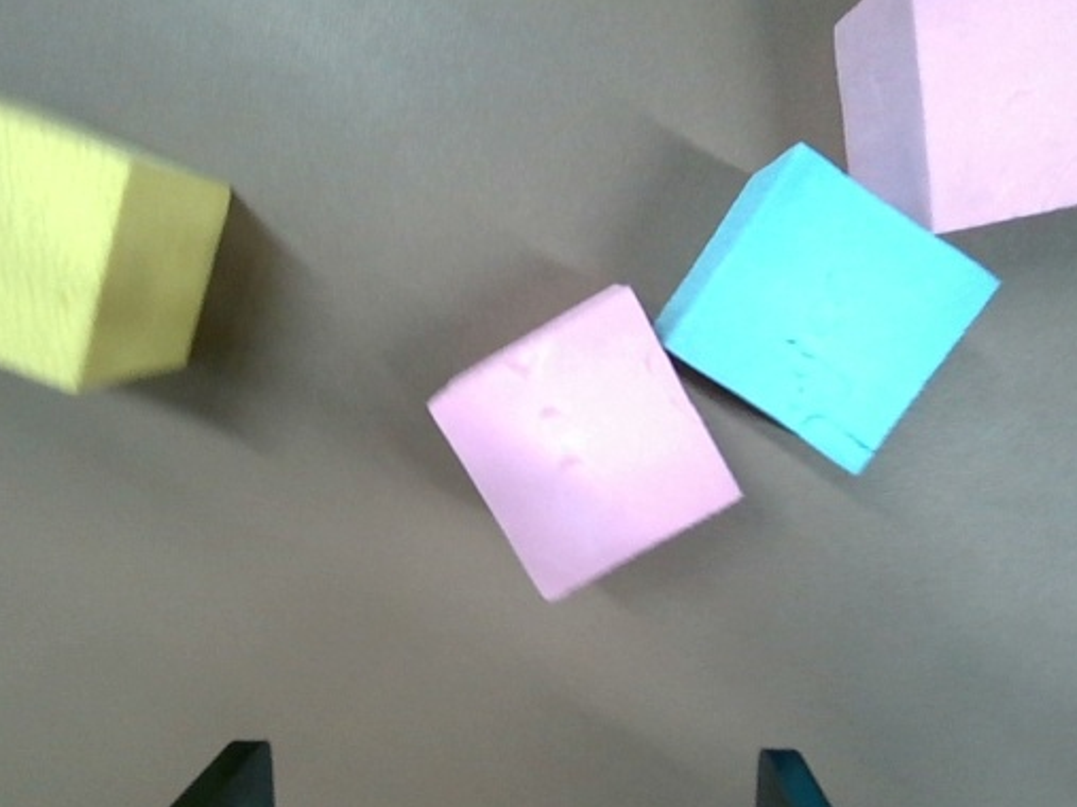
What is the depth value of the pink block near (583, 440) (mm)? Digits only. 213
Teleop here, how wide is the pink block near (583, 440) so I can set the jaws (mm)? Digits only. 59
